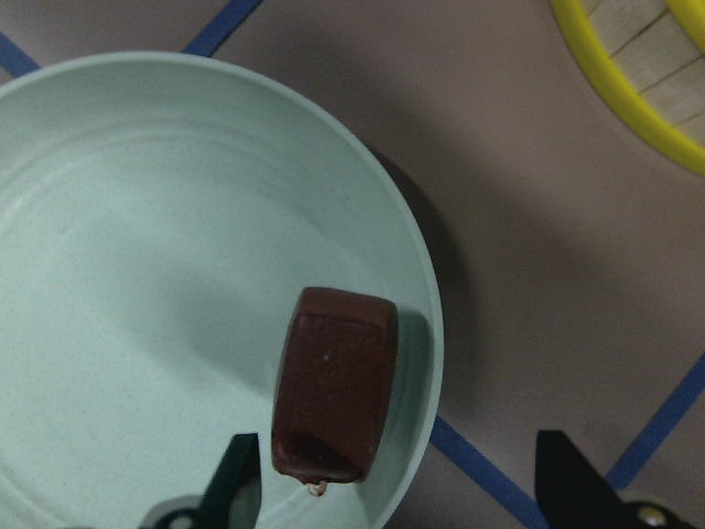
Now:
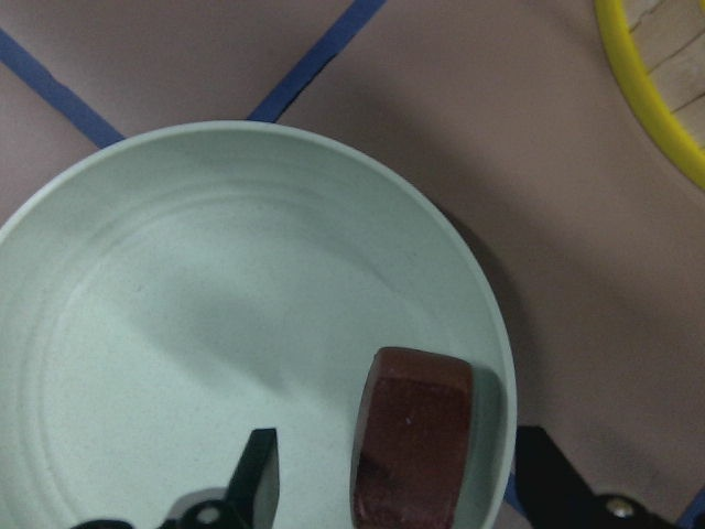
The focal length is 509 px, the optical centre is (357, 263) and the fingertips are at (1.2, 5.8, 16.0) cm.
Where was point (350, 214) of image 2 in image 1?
[282, 156]
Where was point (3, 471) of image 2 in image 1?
out of view
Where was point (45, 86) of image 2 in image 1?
out of view
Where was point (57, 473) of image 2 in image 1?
out of view
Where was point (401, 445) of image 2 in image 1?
[319, 382]
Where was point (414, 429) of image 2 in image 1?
[332, 365]
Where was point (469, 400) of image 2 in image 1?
[394, 340]
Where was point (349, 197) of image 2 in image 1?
[281, 138]
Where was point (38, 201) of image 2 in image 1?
out of view
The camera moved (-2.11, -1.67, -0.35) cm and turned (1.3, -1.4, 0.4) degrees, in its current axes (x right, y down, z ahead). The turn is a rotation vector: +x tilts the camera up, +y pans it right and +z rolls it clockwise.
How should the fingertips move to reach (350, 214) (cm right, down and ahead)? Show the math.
Same point in image 1: (282, 156)
Lens distortion: small
Corrected for the turn = (282, 156) rotated by (-1.3, 1.4, -0.4) degrees = (294, 169)
Parallax in x = 294 - 350 = -56 px
Pixels from centre = 294 - 357 = -63 px
Depth = (focal length * move right - pixels from centre * move ahead) / parallax = (509 * (-2.11) - (-63) * (-0.35)) / (-56) = (-1073.99 - 22.05) / (-56) = -1096.04 / (-56) = 19.6 cm
Right of the camera = (x - centre x) * depth / focal length = (350 - 357) * 19.6 / 509 = -0.3 cm
Down from the camera = (y - centre y) * depth / focal length = (214 - 263) * 19.6 / 509 = -1.9 cm
From the fingertips = (right, down, depth) - fingertips = (-0.3, -1.9, 19.6) - (1.2, 5.8, 16.0) = (-1.5, -7.7, 3.6) cm
Is that point where the fingertips would close? no
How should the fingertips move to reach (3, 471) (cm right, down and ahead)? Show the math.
Same point in image 1: out of view, so can't triangulate
Estimated depth: about 17.9 cm
Right of the camera = (x - centre x) * depth / focal length = (3 - 357) * 17.9 / 509 = -12.4 cm
Down from the camera = (y - centre y) * depth / focal length = (471 - 263) * 17.9 / 509 = 7.3 cm
From the fingertips = (right, down, depth) - fingertips = (-12.4, 7.3, 17.9) - (1.2, 5.8, 16.0) = (-13.6, 1.5, 1.9) cm
Is that point where the fingertips would close? no
